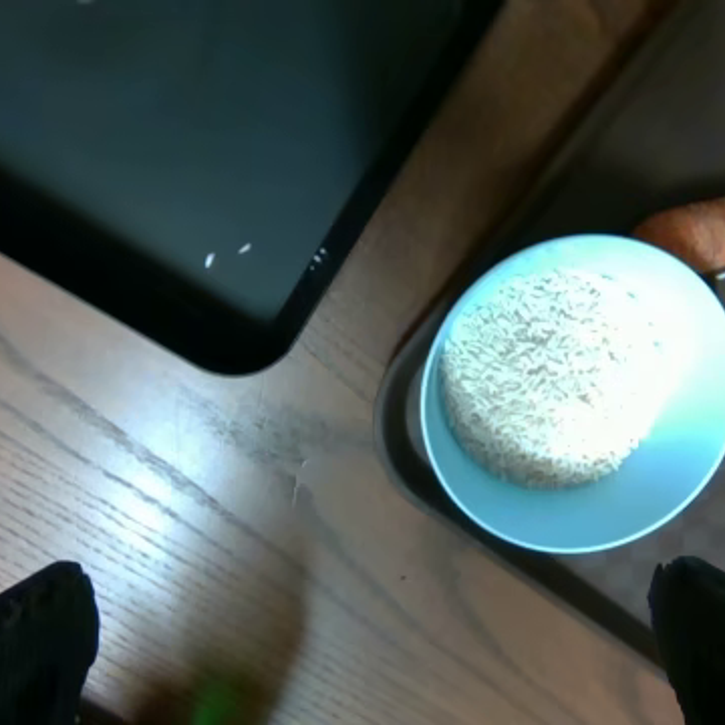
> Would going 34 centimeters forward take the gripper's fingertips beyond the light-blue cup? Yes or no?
Yes.
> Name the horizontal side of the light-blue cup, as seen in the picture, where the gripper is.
Left.
